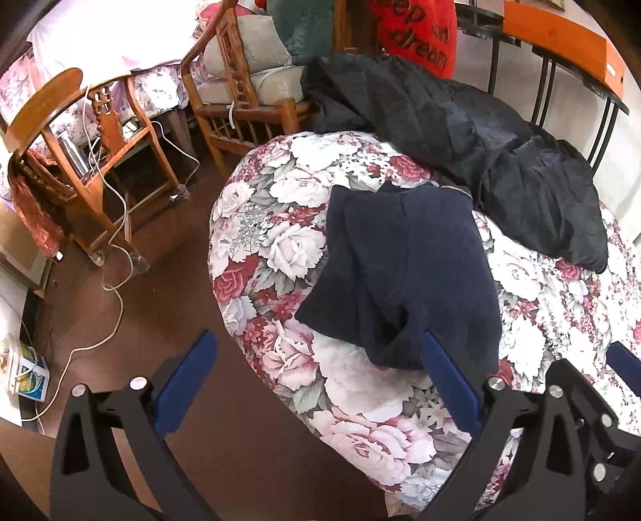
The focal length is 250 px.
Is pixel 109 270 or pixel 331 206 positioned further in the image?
pixel 109 270

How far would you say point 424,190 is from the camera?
251 millimetres

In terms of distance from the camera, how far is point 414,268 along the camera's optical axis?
0.674 feet

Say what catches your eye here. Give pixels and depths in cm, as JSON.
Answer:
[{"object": "flowered bedspread", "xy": [279, 241], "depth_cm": 28.0}, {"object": "small navy garment", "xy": [404, 273], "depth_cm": 20.3}, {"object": "crumpled black jacket", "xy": [481, 133], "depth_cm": 25.6}]

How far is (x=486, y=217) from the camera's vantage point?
0.985 feet

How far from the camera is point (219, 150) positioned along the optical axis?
0.713 m

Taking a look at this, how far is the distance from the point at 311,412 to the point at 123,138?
36.11 inches

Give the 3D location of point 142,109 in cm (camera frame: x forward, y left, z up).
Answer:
(59.6, 64.3, 56.2)

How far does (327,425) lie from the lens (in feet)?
0.593

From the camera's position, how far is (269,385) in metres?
0.217

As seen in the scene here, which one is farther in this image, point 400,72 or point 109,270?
point 109,270

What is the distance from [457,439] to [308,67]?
0.564 m

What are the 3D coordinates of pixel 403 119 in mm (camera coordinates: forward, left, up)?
(304, -125, 211)

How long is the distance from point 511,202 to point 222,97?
60.6 centimetres

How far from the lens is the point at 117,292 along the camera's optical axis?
696mm

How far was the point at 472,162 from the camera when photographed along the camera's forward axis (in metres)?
0.264

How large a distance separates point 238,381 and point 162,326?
0.996ft

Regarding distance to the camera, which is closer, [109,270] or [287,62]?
[287,62]
